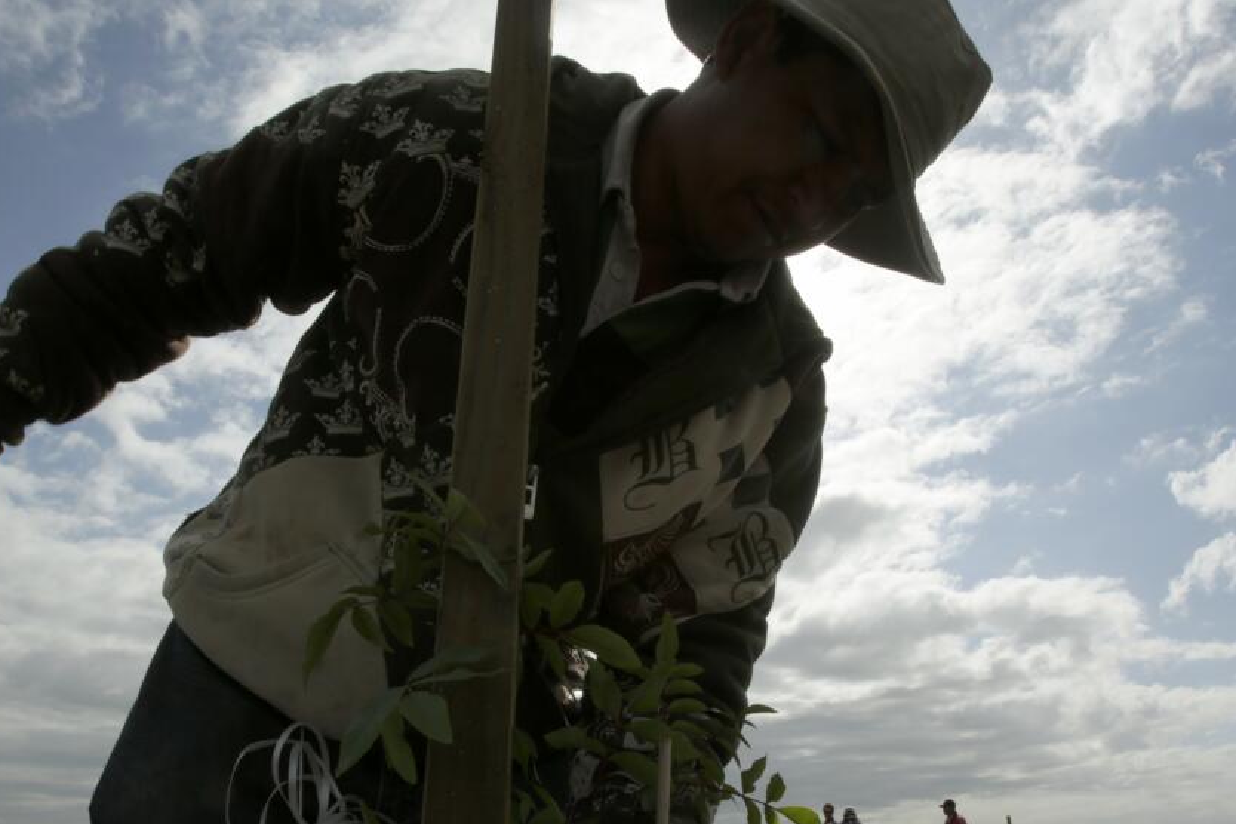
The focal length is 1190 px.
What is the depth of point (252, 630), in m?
0.948
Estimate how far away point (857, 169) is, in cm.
102.4
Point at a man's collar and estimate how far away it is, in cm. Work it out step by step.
Location: (624, 187)
Endpoints: (614, 128), (750, 298)
Size in the image = √((750 − 614)² + (298 − 128)²) = 218 px
True size ≈ 19.7 cm
Distance = focal length × true size ÷ size in the image = 1190 × 19.7 ÷ 218 = 107.5 cm
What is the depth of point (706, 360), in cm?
104.2
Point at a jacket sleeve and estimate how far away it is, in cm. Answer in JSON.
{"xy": [172, 271], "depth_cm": 105.3}
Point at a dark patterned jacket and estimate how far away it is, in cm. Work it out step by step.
Location: (383, 387)
Endpoints: (20, 280), (809, 501)
Size in the image = √((809 − 20)² + (501 − 280)²) = 819 px
True size ≈ 69.7 cm
Distance = focal length × true size ÷ size in the image = 1190 × 69.7 ÷ 819 = 101.3 cm
